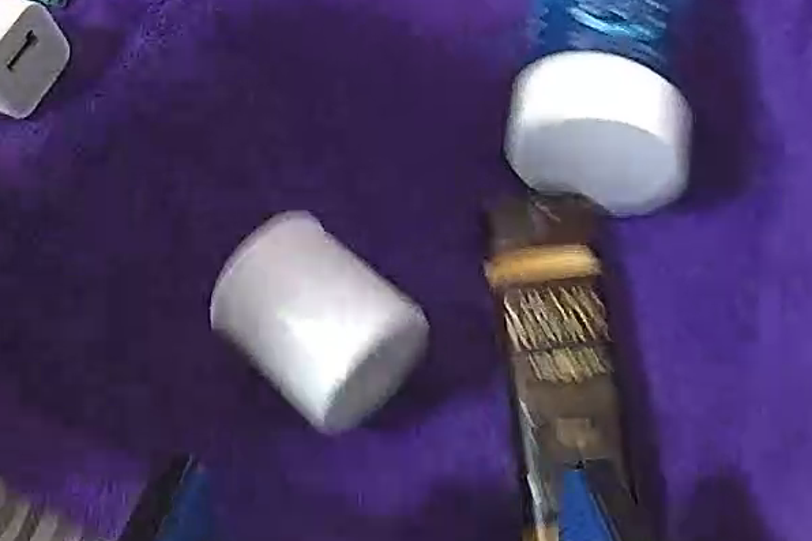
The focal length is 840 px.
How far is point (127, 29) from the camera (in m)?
0.228
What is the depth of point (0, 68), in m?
0.203
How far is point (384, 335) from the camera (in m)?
0.148
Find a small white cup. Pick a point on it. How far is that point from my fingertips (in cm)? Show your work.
Where the fingertips would meet: pixel (391, 495), depth ≈ 12.9 cm
Small white cup: pixel (296, 300), depth ≈ 15.1 cm
Forward = object depth − fingertip depth = 15.1 − 12.9 = 2.2 cm
Right of the fingertips ≈ -1.7 cm
Down from the fingertips ≈ -3.0 cm
Straight-line distance = √(forward² + right² + down²) = √(2.2² + (-1.7)² + (-3.0)²) = 4.1 cm
